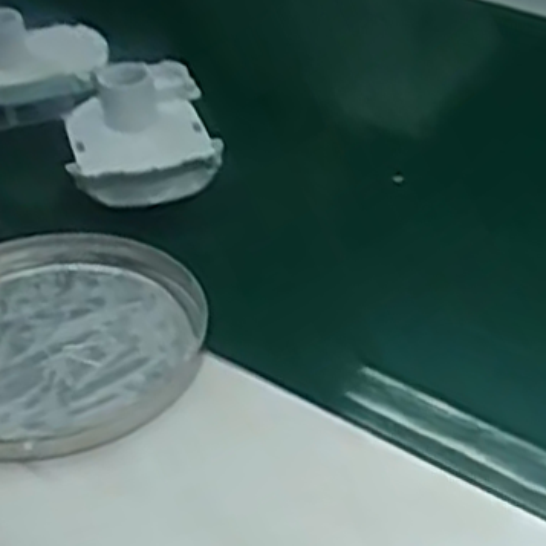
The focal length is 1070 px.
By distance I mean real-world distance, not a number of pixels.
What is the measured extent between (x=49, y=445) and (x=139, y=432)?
0.109 feet

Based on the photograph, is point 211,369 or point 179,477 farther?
point 211,369

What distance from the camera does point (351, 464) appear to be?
0.384 m

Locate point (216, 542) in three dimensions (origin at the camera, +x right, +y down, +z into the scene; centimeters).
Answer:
(-1.9, 9.1, 35.8)

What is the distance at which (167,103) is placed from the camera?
0.556 meters

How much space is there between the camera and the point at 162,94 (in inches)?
21.96

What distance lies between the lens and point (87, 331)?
0.455m

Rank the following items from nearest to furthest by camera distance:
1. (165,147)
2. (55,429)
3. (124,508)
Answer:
(124,508), (55,429), (165,147)

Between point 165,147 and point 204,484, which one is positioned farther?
point 165,147

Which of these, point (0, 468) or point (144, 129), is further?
point (144, 129)

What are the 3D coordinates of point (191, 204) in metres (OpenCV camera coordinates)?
(-0.040, -0.034, 0.541)

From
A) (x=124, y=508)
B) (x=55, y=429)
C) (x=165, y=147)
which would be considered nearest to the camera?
(x=124, y=508)

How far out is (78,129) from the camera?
1.809 feet

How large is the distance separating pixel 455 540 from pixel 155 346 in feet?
0.509

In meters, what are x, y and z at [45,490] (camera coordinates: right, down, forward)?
(-0.082, 0.078, 0.385)

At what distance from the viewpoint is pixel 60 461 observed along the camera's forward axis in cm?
39.6

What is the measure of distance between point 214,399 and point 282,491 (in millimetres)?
57

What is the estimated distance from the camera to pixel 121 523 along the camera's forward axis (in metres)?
0.366

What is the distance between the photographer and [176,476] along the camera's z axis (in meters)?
0.382

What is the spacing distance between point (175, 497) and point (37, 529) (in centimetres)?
4.8

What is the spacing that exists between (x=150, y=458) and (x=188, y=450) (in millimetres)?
14

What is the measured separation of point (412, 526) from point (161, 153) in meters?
0.242

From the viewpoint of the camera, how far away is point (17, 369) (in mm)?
438
